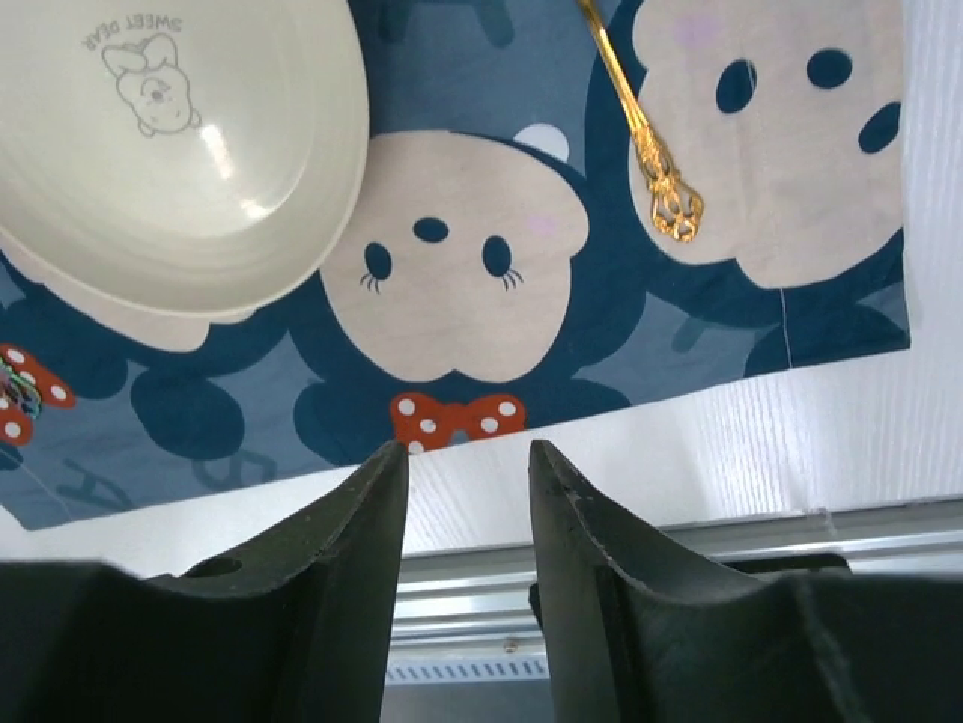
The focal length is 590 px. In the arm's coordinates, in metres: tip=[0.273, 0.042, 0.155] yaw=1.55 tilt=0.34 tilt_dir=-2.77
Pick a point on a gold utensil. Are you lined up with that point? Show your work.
Gold utensil: at (671, 208)
Where the gripper would land: (512, 246)
Gap right in the picture ≈ 0.067 m
Gap up in the picture ≈ 0.021 m
Picture right, in the arm's axes = (cos(yaw), sin(yaw)) = (cos(1.55), sin(1.55)) = (0.021, 1.000)
Picture up, in the arm's axes = (-sin(yaw), cos(yaw)) = (-1.000, 0.021)
Move = gap right × picture right + gap up × picture up = 0.067 × (0.021, 1.000) + 0.021 × (-1.000, 0.021) = (-0.020, 0.067) m
Target = tip + move = (0.273, 0.042) + (-0.020, 0.067) = (0.253, 0.109) m
Distance to move = √((-0.020)² + 0.067²) = 0.070 m
Lined up (within 0.02 m)? 0.070 ≥ 0.02, so no
